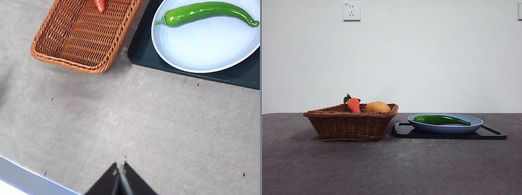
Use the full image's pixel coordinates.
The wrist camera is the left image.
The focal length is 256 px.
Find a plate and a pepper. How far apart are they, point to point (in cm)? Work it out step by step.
Plate: pixel (201, 50), depth ≈ 46.4 cm
Pepper: pixel (206, 12), depth ≈ 46.1 cm
Difference in the image plane ≈ 6.7 cm
Depth difference = 46.4 − 46.1 = 0.3 cm
Straight-line distance = √(difference in the image plane² + depth difference²) = √(6.7² + 0.3²) = 6.7 cm
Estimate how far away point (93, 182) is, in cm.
45.7
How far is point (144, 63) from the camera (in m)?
0.498
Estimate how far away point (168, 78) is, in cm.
47.4
